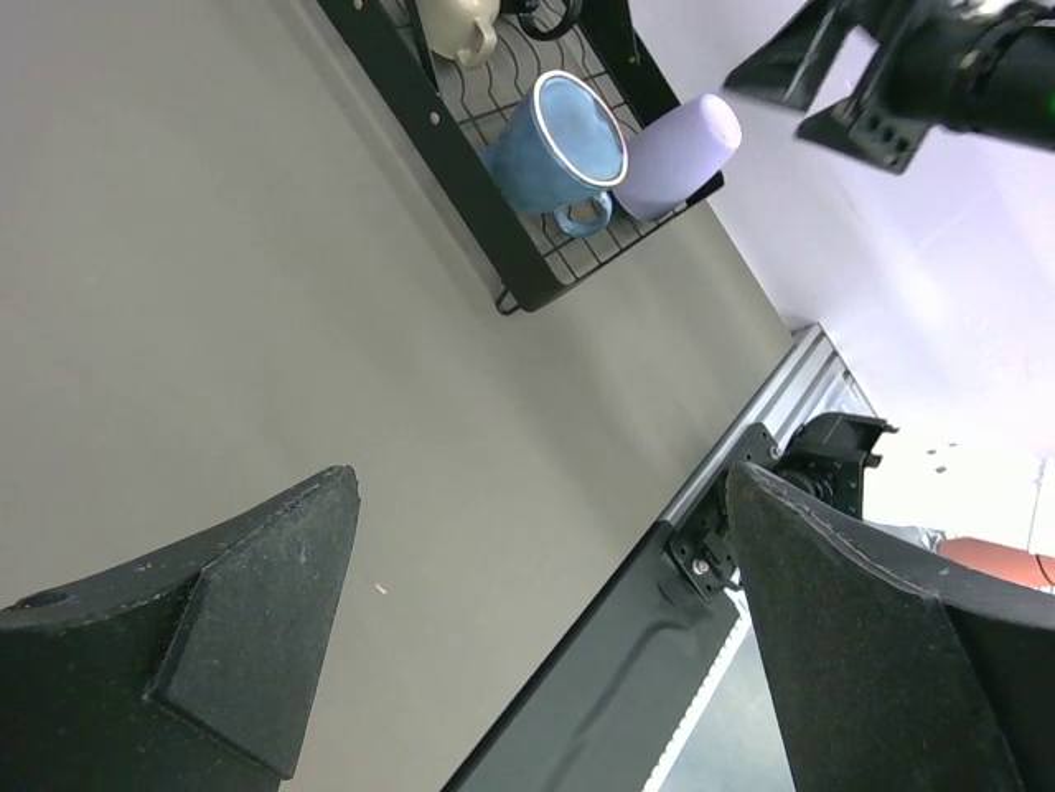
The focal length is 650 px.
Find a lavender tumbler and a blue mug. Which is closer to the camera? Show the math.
Lavender tumbler: pixel (676, 155), depth ≈ 55.7 cm
Blue mug: pixel (557, 155), depth ≈ 45.1 cm
Compare the depths: 45.1 < 55.7
Closer to the camera: blue mug
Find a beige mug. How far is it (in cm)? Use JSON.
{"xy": [459, 25], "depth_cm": 50.4}
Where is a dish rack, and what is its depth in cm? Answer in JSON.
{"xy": [393, 53], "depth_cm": 46.1}
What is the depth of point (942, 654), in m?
0.069
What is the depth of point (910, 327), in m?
0.741
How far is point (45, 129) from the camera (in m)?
0.366
